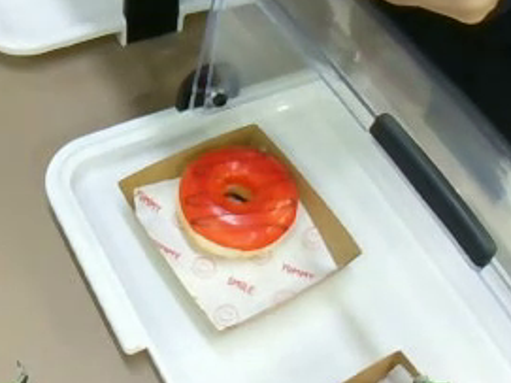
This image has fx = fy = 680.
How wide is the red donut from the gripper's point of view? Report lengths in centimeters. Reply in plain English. The real width of the red donut is roughly 8.9 centimeters.
